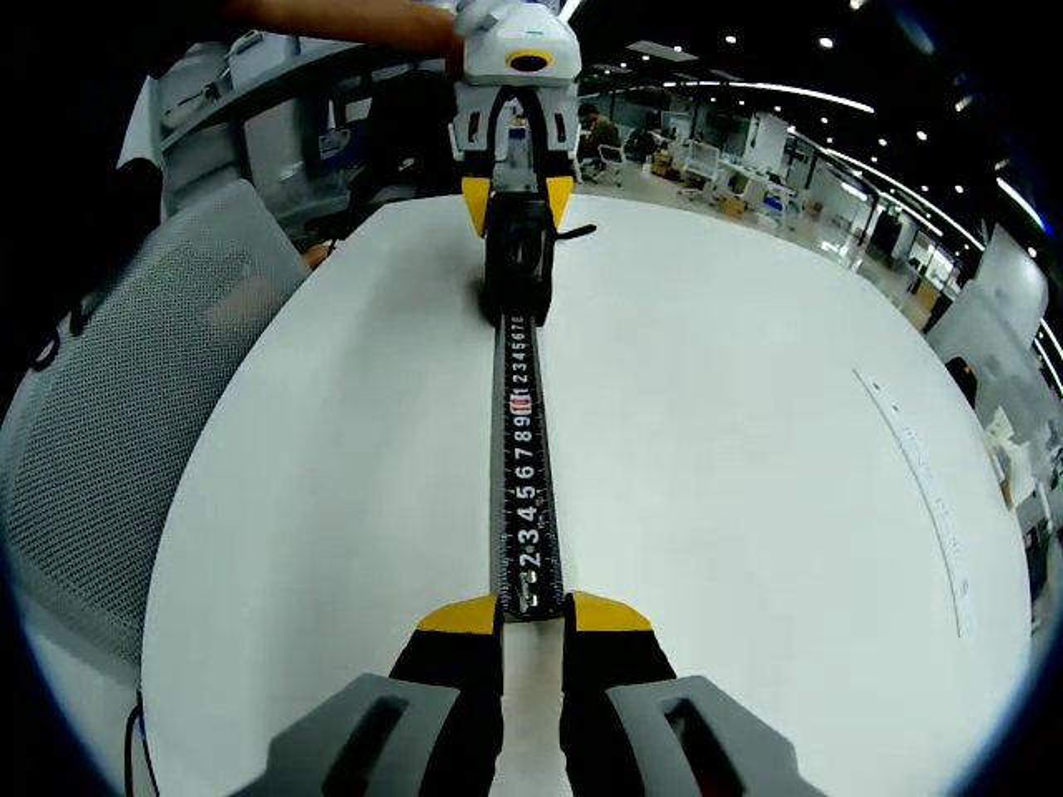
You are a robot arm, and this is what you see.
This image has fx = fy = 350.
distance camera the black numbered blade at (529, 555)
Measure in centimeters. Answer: 13.0 centimeters
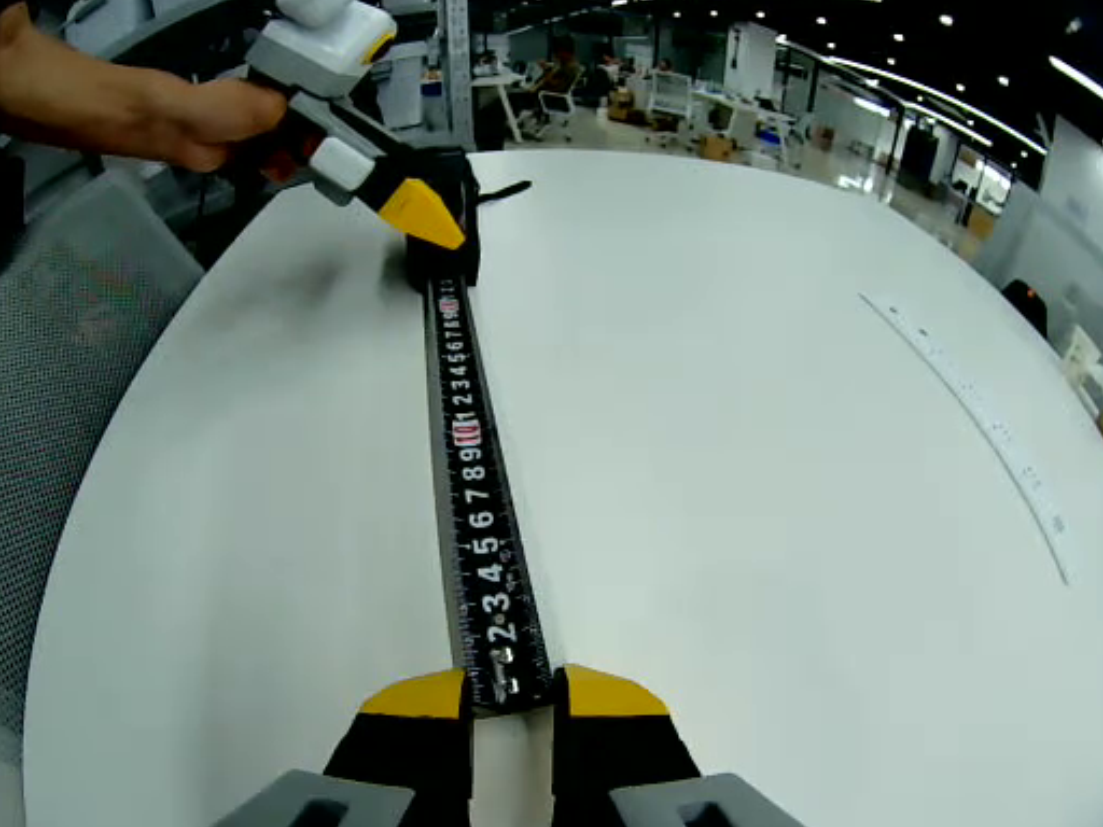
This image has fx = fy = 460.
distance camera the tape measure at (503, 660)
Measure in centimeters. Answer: 11.3 centimeters
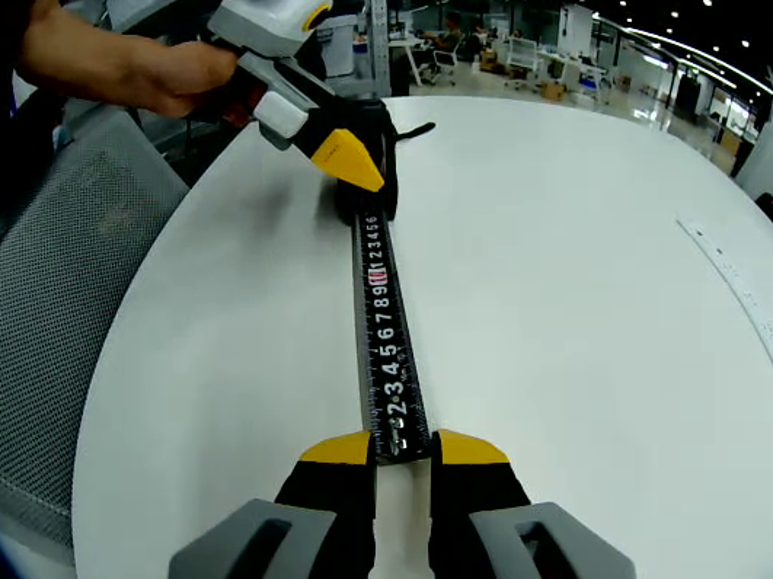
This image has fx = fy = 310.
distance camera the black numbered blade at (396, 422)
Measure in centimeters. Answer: 11.3 centimeters
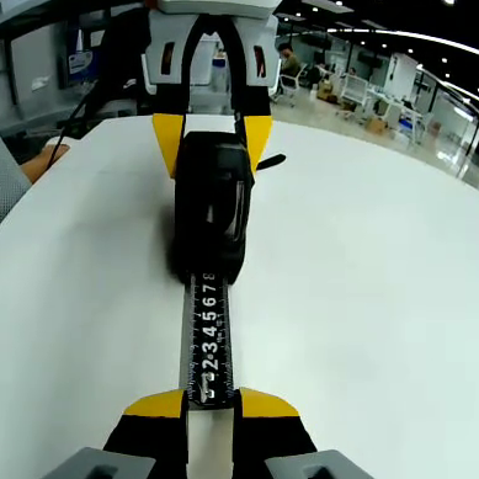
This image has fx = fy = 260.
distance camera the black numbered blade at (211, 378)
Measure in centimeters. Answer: 12.4 centimeters
